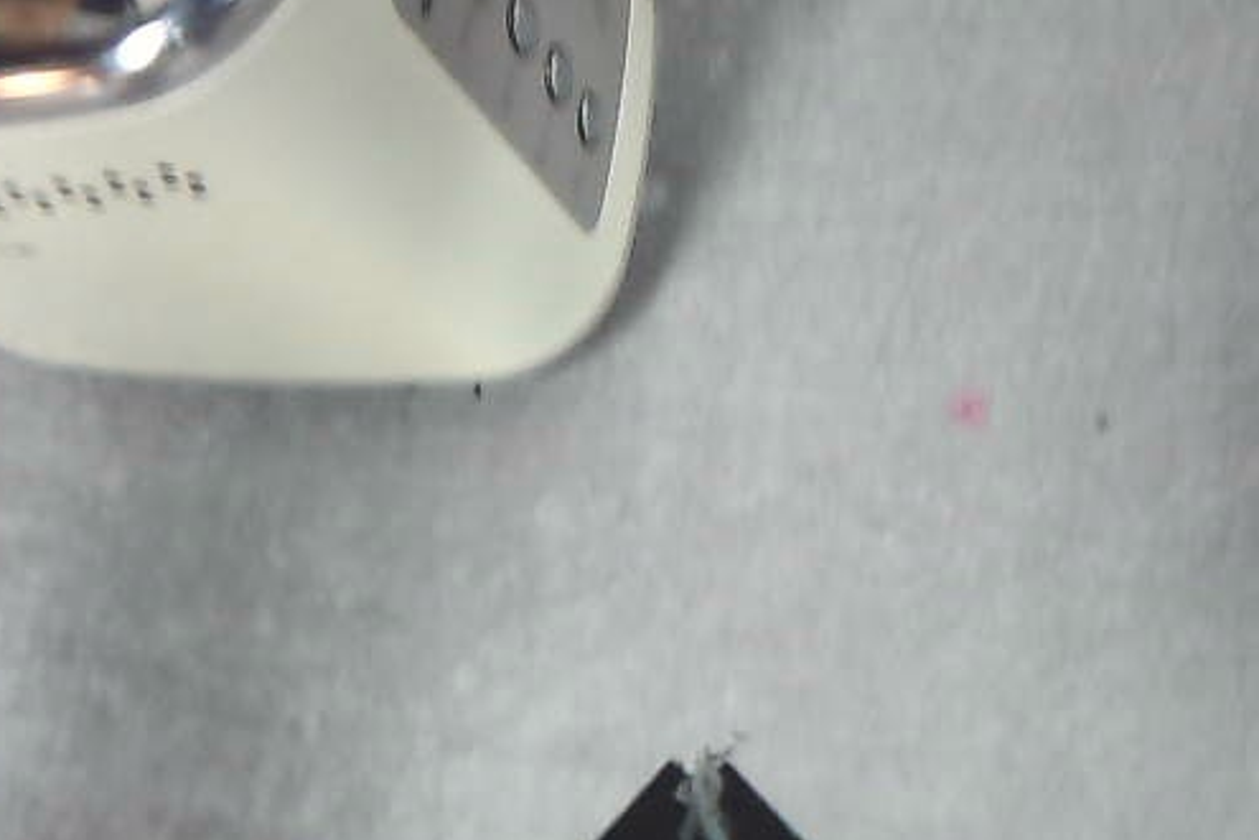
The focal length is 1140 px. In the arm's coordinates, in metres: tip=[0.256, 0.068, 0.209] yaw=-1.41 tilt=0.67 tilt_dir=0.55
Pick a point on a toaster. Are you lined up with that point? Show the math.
Toaster: at (174, 166)
Going straight down, the gripper lands at: (916, 819)
Offset right in the picture ≈ -0.124 m
Offset up in the picture ≈ 0.123 m
Picture right, in the arm's axes = (cos(yaw), sin(yaw)) = (cos(-1.41), sin(-1.41)) = (0.160, -0.987)
Picture up, in the arm's axes = (-sin(yaw), cos(yaw)) = (0.987, 0.160)
Move = offset right × picture right + offset up × picture up = -0.124 × (0.160, -0.987) + 0.123 × (0.987, 0.160) = (0.102, 0.142) m
Target = tip + move = (0.256, 0.068) + (0.102, 0.142) = (0.358, 0.210) m
Length of the move = √(0.102² + 0.142²) = 0.175 m
Lined up (within 0.02 m)? 0.175 ≥ 0.02, so no
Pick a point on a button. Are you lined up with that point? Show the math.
Button: at (558, 70)
Going straight down, the gripper lands at: (916, 819)
Offset right in the picture ≈ -0.072 m
Offset up in the picture ≈ 0.182 m
Picture right, in the arm's axes = (cos(yaw), sin(yaw)) = (cos(-1.41), sin(-1.41)) = (0.160, -0.987)
Picture up, in the arm's axes = (-sin(yaw), cos(yaw)) = (0.987, 0.160)
Move = offset right × picture right + offset up × picture up = -0.072 × (0.160, -0.987) + 0.182 × (0.987, 0.160) = (0.168, 0.100) m
Target = tip + move = (0.256, 0.068) + (0.168, 0.100) = (0.424, 0.168) m
Length of the move = √(0.168² + 0.100²) = 0.196 m
Lined up (within 0.02 m)? 0.196 ≥ 0.02, so no
